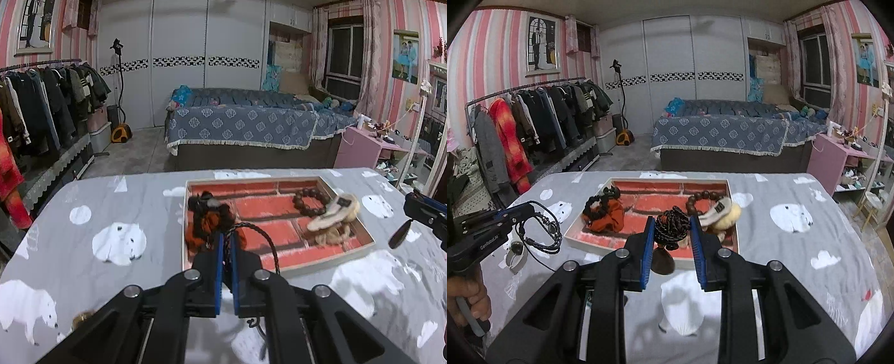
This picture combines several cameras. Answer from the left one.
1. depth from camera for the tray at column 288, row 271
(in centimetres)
23.9
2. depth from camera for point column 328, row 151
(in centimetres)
179.9
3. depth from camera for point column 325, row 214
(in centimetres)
33.0
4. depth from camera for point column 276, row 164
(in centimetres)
174.4
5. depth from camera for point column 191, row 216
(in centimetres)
36.8
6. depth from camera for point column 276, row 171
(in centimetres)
53.1
